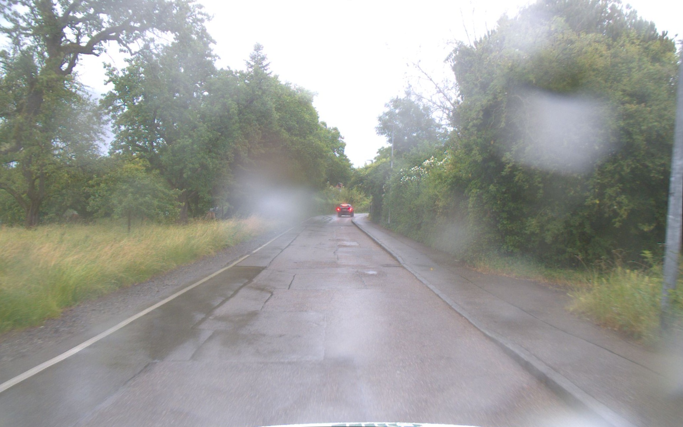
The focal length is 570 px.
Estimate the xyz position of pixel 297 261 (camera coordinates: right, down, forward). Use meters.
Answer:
(-1.43, 1.42, 16.64)

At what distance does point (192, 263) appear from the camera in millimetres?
16344

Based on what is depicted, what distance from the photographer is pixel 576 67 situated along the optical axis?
13292 millimetres

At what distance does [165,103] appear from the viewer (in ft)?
83.6

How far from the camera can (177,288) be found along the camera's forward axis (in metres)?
11.2

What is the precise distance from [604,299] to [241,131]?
24.2 m

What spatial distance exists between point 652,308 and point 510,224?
26.0 ft

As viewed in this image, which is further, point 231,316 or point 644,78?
point 644,78

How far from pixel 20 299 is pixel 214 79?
70.3 feet

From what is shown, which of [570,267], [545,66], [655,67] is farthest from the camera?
[655,67]

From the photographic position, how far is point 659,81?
503 inches

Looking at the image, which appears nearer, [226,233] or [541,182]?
[541,182]

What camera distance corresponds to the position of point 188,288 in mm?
11192

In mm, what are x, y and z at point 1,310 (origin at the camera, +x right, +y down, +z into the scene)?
(-4323, 1192, 7190)

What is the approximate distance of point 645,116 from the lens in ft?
38.8

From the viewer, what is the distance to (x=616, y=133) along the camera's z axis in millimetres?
12023

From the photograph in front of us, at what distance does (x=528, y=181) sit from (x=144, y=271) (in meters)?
9.03

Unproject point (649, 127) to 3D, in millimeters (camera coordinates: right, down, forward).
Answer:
(6275, -1621, 11902)

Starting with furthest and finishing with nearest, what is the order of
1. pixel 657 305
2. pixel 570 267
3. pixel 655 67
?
pixel 655 67, pixel 570 267, pixel 657 305

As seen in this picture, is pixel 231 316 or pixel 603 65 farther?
pixel 603 65

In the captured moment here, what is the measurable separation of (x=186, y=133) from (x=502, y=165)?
16532 mm

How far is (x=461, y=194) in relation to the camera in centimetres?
1659

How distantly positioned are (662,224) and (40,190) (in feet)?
118
